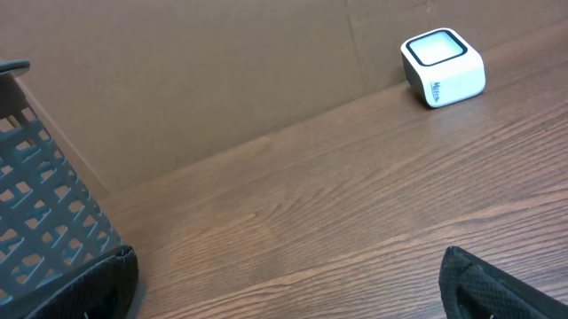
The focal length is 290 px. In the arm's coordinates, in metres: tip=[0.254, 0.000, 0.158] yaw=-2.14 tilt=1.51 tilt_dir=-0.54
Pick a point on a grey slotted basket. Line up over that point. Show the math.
Grey slotted basket: pixel (58, 233)
Spot straight below the gripper: below the picture
Offset right in the picture ≈ -0.229 m
Offset up in the picture ≈ 0.123 m
Picture right, in the arm's axes = (cos(yaw), sin(yaw)) = (cos(-2.14), sin(-2.14)) = (-0.539, -0.842)
Picture up, in the arm's axes = (-sin(yaw), cos(yaw)) = (0.842, -0.539)
Move = offset right · picture right + offset up · picture up = -0.229 · (-0.539, -0.842) + 0.123 · (0.842, -0.539) = (0.227, 0.127) m
Target = tip + move = (0.254, 0.000) + (0.227, 0.127) = (0.481, 0.127) m
Distance to move = √(0.227² + 0.127²) = 0.260 m
Lined up to begin with (within 0.02 m)? 0.260 ≥ 0.02, so no
